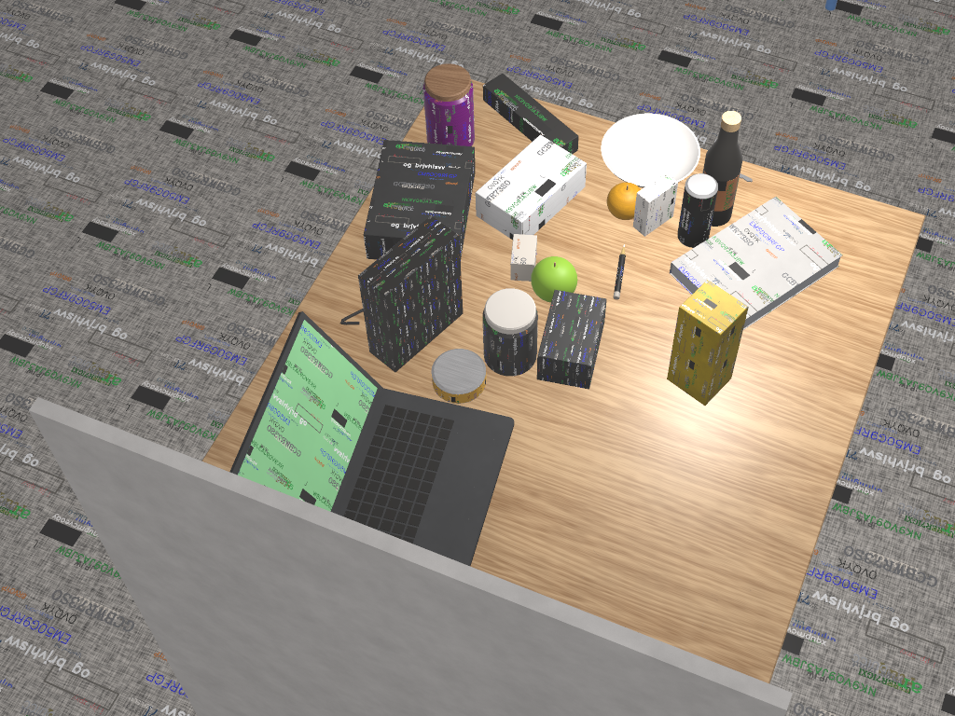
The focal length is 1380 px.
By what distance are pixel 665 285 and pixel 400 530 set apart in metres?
0.615

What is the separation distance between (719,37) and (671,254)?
157.8 cm

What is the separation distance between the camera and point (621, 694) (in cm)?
154.9

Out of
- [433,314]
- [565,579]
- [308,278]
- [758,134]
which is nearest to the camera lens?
[565,579]

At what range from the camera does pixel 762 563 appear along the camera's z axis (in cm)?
198.8

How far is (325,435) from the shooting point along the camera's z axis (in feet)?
6.696

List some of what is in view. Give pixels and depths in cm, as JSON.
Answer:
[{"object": "box", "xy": [527, 113], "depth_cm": 243.7}]

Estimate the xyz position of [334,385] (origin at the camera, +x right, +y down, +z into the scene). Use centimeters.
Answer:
(-21.4, 4.1, 207.0)

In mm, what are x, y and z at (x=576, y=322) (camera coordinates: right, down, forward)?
(155, -56, 2150)

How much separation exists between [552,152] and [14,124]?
5.953ft

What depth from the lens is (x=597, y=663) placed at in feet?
4.943

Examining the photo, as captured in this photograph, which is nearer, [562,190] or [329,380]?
[329,380]

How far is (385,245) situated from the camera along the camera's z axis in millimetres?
2276

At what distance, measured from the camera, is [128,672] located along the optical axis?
2.733 m

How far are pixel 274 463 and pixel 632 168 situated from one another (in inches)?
34.06

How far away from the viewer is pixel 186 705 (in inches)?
106.03

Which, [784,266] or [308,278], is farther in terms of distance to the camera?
[308,278]

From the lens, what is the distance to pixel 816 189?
93.57 inches
